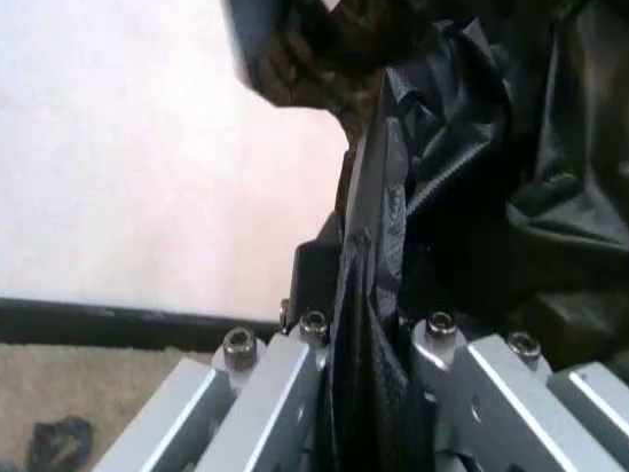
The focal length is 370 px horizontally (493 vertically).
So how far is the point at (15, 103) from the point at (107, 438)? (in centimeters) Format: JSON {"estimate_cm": 28.6}
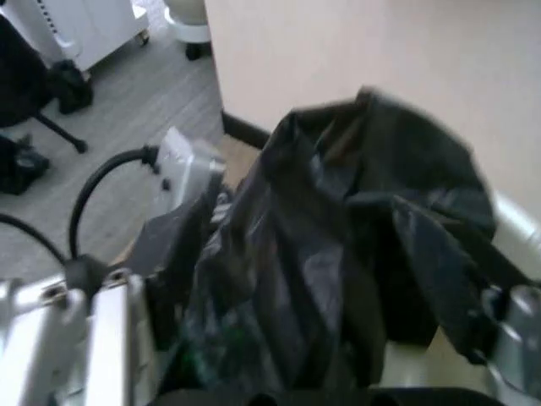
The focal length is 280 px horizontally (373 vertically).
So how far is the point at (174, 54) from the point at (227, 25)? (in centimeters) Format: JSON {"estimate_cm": 66.5}
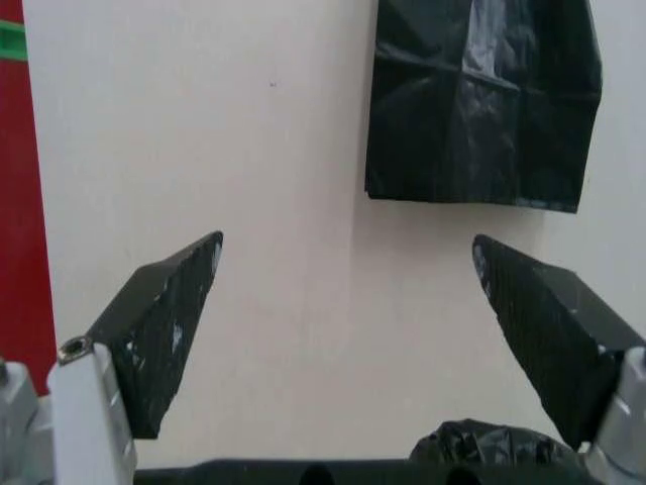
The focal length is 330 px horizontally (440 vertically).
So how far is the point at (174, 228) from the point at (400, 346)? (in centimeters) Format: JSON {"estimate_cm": 36.5}
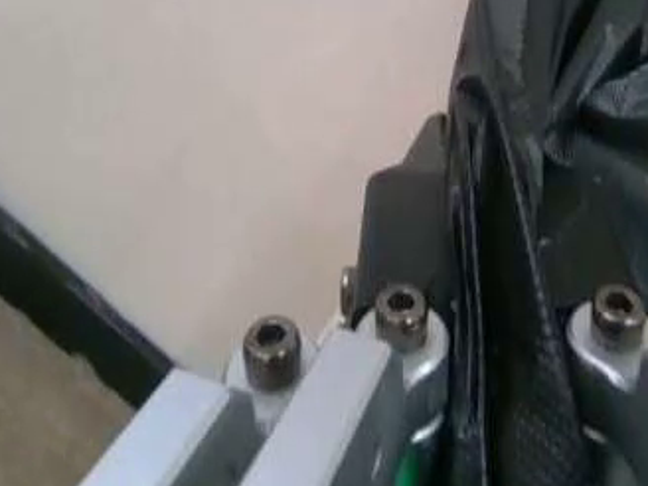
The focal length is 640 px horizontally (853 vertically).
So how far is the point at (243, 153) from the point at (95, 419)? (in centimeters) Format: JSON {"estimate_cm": 20.7}
